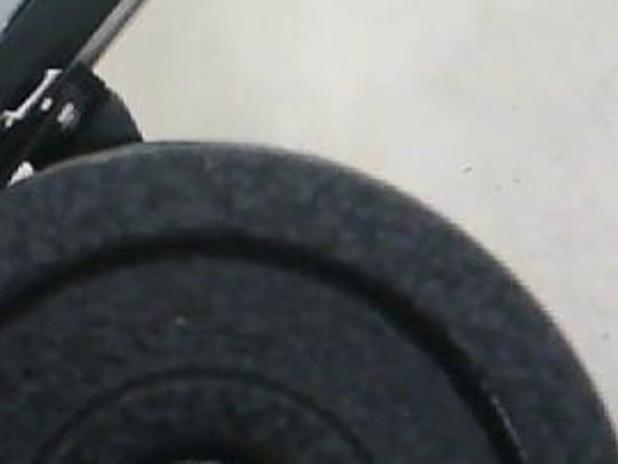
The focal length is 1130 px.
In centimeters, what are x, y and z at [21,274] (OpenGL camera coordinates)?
(-2.7, -0.4, -10.4)

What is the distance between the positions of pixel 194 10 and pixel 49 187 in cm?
49.4

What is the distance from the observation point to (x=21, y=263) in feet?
0.342

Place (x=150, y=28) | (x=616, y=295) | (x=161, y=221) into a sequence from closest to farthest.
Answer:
(x=161, y=221)
(x=616, y=295)
(x=150, y=28)

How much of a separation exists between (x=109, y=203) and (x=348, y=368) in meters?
0.028

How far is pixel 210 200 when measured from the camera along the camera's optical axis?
4.17 inches

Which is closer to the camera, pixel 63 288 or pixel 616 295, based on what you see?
pixel 63 288

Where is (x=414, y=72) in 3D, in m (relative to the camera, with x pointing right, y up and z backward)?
(0.046, 0.070, -0.502)

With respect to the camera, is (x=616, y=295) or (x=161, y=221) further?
(x=616, y=295)

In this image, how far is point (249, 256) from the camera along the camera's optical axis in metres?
0.108

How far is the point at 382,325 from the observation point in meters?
0.108

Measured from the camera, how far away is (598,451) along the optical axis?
0.366 ft

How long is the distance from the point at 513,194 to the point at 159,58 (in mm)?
213

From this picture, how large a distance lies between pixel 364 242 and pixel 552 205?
13.16 inches

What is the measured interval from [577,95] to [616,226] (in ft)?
0.232

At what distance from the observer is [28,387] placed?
0.106m

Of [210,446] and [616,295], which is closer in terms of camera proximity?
[210,446]

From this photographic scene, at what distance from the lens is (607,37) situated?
47.9 centimetres

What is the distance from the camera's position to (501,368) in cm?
10.9

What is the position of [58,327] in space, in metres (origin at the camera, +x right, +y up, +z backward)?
(-0.024, -0.009, -0.106)

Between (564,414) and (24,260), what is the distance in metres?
0.053

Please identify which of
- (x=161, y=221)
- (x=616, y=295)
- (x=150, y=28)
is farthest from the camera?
(x=150, y=28)

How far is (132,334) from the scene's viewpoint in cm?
10.6
